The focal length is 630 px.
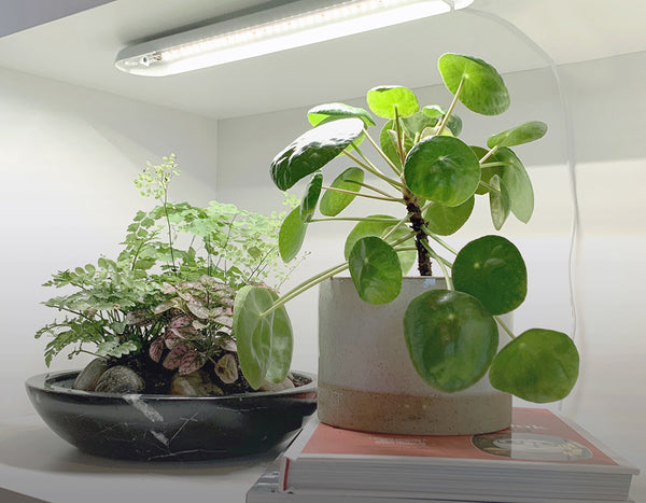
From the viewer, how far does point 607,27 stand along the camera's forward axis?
1.03 meters

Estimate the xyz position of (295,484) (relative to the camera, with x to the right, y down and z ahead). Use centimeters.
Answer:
(-2, 21, 56)

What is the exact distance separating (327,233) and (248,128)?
1.29ft

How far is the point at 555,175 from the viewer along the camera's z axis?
126 cm

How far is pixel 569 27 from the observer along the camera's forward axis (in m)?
1.04

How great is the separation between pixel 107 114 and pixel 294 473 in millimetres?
1211

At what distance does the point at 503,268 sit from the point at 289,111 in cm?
119

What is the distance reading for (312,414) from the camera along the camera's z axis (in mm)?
932

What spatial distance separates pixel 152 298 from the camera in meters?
0.96

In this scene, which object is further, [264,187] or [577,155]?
[264,187]

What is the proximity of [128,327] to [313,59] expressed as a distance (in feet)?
2.04

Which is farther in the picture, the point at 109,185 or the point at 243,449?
the point at 109,185

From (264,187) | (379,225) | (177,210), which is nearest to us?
(379,225)

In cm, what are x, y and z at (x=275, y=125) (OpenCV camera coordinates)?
(-13, -33, 167)

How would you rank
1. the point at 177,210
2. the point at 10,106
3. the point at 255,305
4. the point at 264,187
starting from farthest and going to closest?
1. the point at 264,187
2. the point at 10,106
3. the point at 177,210
4. the point at 255,305

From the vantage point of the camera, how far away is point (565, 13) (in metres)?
0.99

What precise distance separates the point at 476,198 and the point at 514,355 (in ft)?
2.99

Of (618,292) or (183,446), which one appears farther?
(618,292)

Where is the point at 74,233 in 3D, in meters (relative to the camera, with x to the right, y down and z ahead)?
(-0.58, -0.04, 1.48)

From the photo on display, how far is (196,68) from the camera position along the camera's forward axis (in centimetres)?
124

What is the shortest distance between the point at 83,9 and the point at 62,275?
43cm

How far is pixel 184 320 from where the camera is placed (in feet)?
2.97

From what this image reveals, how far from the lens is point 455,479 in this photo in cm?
55
